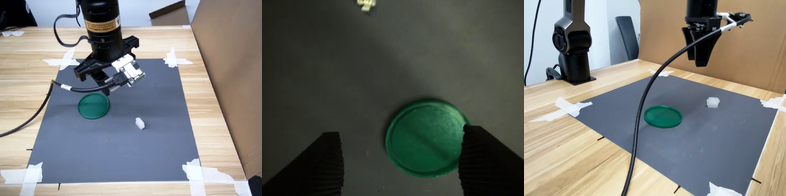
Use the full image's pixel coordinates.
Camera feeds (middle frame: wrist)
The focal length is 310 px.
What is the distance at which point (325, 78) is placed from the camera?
0.26 meters

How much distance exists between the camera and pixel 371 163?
29.0 cm

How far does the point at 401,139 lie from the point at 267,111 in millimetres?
114

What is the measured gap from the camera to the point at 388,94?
26.4 cm

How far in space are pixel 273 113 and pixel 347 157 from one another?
0.07 metres

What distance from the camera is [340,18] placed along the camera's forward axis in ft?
0.78

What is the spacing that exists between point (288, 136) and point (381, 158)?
0.275 feet

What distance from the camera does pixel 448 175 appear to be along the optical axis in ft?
0.97

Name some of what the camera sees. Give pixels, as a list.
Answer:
- lid (426,136)

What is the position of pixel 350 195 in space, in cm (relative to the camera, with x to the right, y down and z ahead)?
(-4.1, 9.4, 30.3)

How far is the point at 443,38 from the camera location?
0.25m

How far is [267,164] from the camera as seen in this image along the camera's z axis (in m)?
0.28

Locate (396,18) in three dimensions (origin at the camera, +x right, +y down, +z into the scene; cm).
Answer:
(0.3, -6.0, 24.0)

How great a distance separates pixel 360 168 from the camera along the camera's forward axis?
0.29 meters

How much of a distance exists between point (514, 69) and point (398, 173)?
5.46 inches
